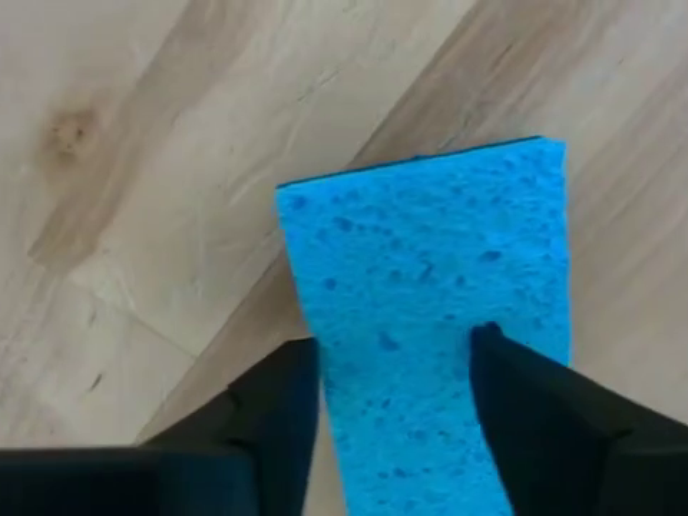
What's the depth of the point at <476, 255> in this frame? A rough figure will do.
4 inches.
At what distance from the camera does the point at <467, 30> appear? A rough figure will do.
4 inches.
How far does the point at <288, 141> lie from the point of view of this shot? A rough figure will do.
4 inches.
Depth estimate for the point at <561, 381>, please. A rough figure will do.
3 inches.
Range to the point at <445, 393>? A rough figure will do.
4 inches.
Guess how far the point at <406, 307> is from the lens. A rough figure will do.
4 inches.
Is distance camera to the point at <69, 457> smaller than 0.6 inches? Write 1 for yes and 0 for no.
0
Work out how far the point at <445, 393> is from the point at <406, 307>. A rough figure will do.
1 inch.
